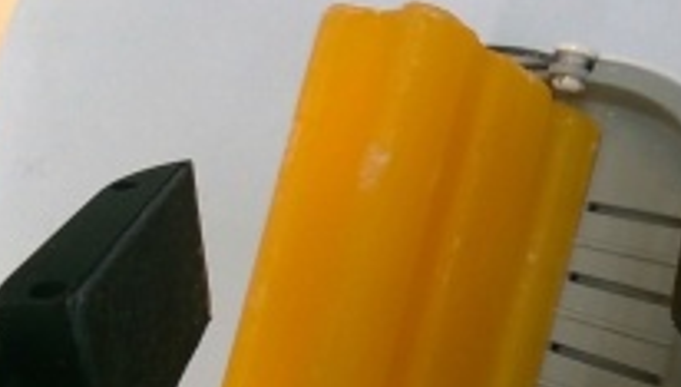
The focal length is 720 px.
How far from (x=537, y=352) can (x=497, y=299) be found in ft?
0.065

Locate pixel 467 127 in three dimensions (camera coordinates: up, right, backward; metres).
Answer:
(0.012, 0.024, -0.133)

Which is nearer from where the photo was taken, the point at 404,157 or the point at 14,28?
the point at 404,157

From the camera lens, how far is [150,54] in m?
0.244

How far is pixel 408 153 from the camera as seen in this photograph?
125 mm

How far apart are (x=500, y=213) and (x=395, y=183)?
1.16 inches

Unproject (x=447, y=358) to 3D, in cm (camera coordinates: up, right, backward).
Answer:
(-3.2, 2.1, -13.7)

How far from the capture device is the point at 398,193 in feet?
0.408

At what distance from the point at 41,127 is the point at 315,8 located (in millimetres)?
103

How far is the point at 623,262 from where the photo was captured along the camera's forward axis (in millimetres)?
153

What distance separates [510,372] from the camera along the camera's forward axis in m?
0.150

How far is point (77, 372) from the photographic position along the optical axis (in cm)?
7.6

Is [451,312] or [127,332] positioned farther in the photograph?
[451,312]

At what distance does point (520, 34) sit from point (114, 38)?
0.135 m

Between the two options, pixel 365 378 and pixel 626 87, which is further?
pixel 626 87

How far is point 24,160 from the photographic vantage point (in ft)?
0.829

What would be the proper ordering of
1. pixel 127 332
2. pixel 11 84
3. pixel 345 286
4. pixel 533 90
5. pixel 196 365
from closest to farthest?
1. pixel 127 332
2. pixel 345 286
3. pixel 533 90
4. pixel 196 365
5. pixel 11 84

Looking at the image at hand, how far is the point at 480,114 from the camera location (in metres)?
0.135

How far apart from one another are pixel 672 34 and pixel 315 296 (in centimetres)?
13.4

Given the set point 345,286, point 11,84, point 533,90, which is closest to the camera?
point 345,286

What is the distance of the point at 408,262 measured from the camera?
128mm

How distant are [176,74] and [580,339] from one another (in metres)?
0.153

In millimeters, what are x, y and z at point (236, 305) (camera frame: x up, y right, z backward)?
(-35, -31, -221)
